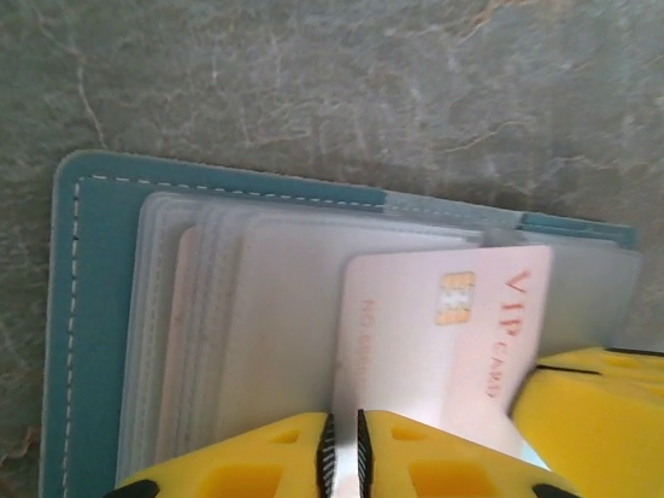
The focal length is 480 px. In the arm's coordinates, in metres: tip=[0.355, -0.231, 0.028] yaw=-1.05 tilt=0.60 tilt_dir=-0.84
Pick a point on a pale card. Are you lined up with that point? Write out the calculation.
Pale card: at (440, 328)
Where the gripper would land if lowered straight down: (342, 431)
Offset right in the picture ≈ 0.024 m
Offset up in the picture ≈ 0.016 m
Picture right, in the arm's axes = (cos(yaw), sin(yaw)) = (cos(-1.05), sin(-1.05)) = (0.498, -0.867)
Picture up, in the arm's axes = (-sin(yaw), cos(yaw)) = (0.867, 0.498)
Move = offset right * picture right + offset up * picture up = 0.024 * (0.498, -0.867) + 0.016 * (0.867, 0.498) = (0.026, -0.013) m
Target = tip + move = (0.355, -0.231) + (0.026, -0.013) = (0.381, -0.244) m
Distance to move = sqrt(0.026^2 + (-0.013)^2) = 0.029 m
Lined up (within 0.02 m)? 0.029 >= 0.02, so no
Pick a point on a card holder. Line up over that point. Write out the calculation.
Card holder: at (90, 328)
Where the gripper would land if lowered straight down: (342, 431)
Offset right in the picture ≈ -0.038 m
Offset up in the picture ≈ 0.030 m
Picture right, in the arm's axes = (cos(yaw), sin(yaw)) = (cos(-1.05), sin(-1.05)) = (0.498, -0.867)
Picture up, in the arm's axes = (-sin(yaw), cos(yaw)) = (0.867, 0.498)
Move = offset right * picture right + offset up * picture up = -0.038 * (0.498, -0.867) + 0.030 * (0.867, 0.498) = (0.007, 0.048) m
Target = tip + move = (0.355, -0.231) + (0.007, 0.048) = (0.362, -0.183) m
Distance to move = sqrt(0.007^2 + 0.048^2) = 0.049 m
Lined up to begin with (within 0.02 m)? 0.049 >= 0.02, so no
